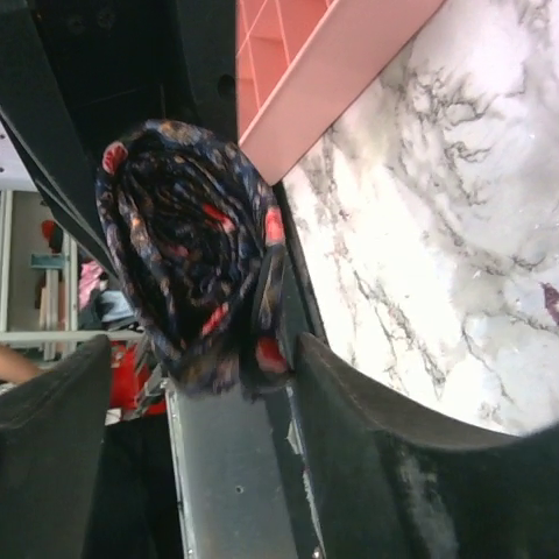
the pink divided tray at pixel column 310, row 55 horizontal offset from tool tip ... Right 71 millimeters
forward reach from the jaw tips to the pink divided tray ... 259 millimeters
